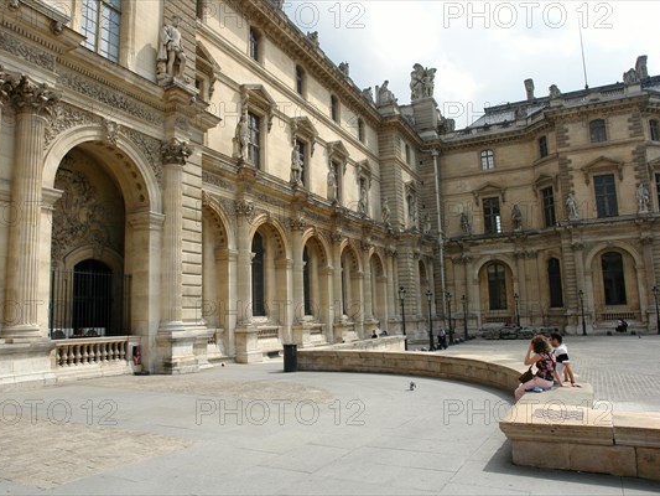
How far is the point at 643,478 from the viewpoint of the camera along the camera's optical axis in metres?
5.18

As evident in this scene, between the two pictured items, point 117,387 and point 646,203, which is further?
point 646,203

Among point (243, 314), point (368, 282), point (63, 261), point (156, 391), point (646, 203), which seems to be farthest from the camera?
point (646, 203)

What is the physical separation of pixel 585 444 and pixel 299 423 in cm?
398

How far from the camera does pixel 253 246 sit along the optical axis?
79.6 ft

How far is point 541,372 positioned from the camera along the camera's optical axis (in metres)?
8.29

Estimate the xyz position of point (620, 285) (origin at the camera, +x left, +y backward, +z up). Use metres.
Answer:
(-22.18, -40.97, -2.88)

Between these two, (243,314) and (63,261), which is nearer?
(63,261)

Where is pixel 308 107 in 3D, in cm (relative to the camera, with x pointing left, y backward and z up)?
(117, -2917, 774)

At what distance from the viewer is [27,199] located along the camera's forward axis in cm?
1186

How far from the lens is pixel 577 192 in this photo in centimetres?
4259

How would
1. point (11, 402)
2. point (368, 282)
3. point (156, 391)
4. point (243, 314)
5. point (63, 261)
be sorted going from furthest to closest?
point (368, 282), point (243, 314), point (63, 261), point (156, 391), point (11, 402)

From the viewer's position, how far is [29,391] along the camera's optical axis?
35.8 feet

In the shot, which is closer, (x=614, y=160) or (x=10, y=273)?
(x=10, y=273)

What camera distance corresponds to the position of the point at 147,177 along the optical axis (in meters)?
15.9

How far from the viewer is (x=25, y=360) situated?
11232 millimetres

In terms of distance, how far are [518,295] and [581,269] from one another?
5.70 meters

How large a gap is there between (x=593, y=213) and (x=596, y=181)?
8.58ft

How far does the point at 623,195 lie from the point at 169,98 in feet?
123

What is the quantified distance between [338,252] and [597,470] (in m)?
24.8

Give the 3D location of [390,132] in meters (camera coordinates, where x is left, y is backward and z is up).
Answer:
(-4.54, -39.87, 8.69)

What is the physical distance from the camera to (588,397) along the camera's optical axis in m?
7.39

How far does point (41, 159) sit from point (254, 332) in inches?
441
